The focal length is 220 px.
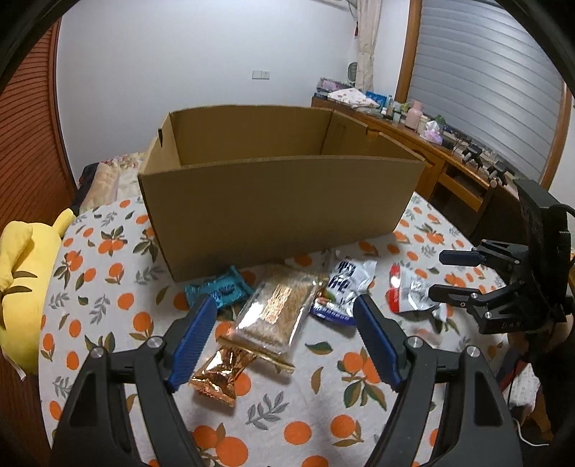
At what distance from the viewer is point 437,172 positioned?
42.71 inches

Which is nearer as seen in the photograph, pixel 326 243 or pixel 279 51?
pixel 326 243

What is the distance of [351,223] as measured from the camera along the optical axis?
24.8cm

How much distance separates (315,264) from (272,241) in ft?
0.20

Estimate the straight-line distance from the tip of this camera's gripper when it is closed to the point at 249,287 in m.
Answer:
0.09

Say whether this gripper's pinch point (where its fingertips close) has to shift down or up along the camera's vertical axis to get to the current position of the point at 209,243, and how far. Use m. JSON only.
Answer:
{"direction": "up", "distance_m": 0.030}

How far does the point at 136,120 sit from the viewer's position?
1.38 meters

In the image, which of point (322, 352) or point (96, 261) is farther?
point (96, 261)

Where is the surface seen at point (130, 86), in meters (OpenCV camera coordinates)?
(-1.278, -1.248, 1.142)

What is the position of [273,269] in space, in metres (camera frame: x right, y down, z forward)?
(-0.011, 0.029, 0.210)

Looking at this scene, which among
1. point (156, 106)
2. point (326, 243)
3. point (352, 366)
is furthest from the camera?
point (156, 106)

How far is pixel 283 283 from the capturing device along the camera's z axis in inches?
7.71

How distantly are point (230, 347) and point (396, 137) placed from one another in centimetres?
160.1

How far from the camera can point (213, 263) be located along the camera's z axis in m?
0.20

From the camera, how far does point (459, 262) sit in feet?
0.65

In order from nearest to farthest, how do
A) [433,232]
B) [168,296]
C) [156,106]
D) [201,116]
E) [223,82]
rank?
[168,296], [201,116], [433,232], [156,106], [223,82]

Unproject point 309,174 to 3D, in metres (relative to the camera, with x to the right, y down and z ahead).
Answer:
(0.019, -0.051, 0.173)

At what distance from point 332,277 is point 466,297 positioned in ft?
0.44

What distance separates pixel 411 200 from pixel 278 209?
13.23 inches

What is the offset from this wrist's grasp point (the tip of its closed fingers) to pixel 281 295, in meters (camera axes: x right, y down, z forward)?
(-0.003, 0.014, 0.055)

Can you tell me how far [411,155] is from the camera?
0.24 m

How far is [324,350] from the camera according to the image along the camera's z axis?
173 millimetres

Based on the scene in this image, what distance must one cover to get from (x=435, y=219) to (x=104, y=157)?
7.609 feet

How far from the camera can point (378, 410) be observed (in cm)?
13.1

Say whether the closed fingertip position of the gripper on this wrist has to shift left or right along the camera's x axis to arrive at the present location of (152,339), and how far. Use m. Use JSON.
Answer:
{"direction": "left", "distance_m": 0.052}

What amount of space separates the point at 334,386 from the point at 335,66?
8.462 feet

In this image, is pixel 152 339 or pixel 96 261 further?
pixel 96 261
